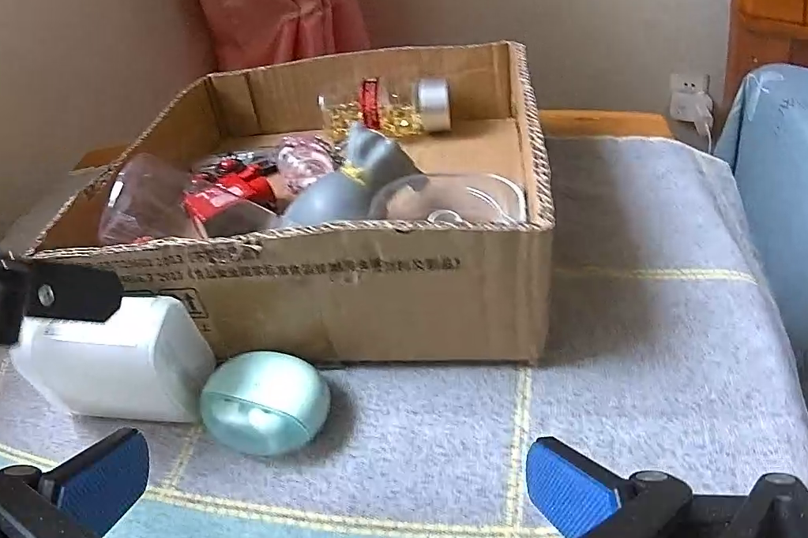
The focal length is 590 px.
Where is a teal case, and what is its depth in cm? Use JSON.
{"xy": [265, 404], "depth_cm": 24.8}
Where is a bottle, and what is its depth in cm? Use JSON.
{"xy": [115, 360], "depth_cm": 23.6}
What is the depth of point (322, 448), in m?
0.251
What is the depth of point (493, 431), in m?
0.240
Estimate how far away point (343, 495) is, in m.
0.232
